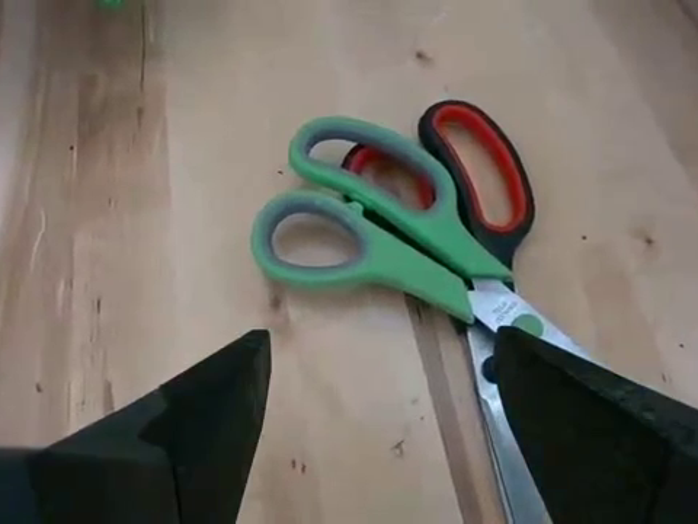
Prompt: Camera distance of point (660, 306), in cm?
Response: 18.4 cm

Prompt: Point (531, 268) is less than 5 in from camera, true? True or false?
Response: false

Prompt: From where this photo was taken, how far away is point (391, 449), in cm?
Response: 16.7 cm

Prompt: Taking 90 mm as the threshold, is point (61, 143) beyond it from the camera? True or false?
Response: true

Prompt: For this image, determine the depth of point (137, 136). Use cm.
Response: 22.3 cm

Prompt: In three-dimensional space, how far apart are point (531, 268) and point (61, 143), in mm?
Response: 222 mm

